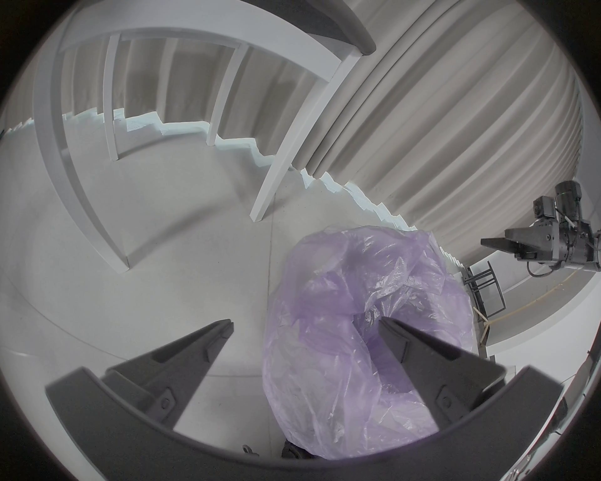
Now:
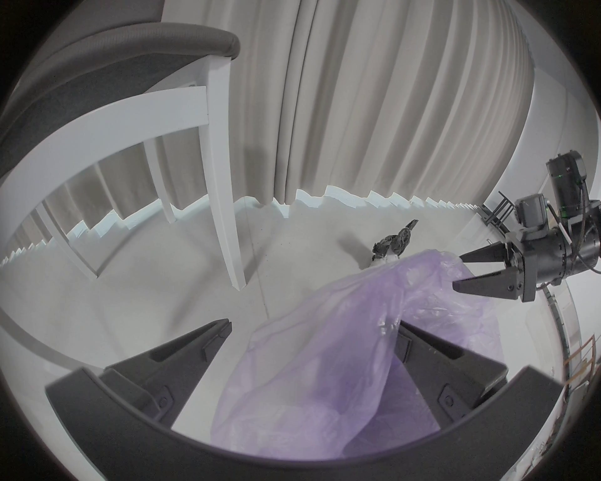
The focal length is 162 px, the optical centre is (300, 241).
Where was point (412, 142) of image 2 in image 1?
[433, 178]
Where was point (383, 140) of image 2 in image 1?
[411, 165]
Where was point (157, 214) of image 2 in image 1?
[197, 133]
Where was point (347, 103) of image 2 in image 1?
[398, 122]
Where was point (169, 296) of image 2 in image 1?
[187, 200]
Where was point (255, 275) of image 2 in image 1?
[270, 217]
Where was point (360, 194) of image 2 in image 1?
[372, 200]
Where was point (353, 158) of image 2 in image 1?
[381, 168]
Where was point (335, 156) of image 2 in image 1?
[369, 159]
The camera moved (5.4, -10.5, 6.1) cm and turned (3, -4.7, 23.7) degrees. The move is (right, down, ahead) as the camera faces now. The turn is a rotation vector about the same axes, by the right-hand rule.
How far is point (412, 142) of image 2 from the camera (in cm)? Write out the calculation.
Match in image 1: (433, 178)
Lens distortion: too large to triangulate
Estimated depth ≈ 58.5 cm
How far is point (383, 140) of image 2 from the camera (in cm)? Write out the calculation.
Match in image 1: (411, 165)
Lens distortion: too large to triangulate
Estimated depth ≈ 55.3 cm
